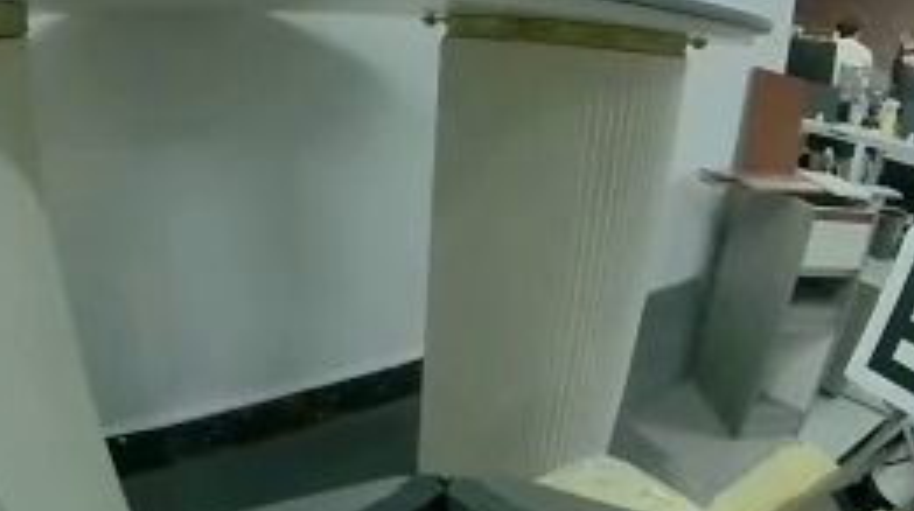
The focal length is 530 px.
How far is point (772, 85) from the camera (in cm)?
148.7
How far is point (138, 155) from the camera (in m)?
0.662
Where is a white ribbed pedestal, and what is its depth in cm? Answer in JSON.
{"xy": [551, 169], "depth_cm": 50.3}
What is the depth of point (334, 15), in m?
0.749
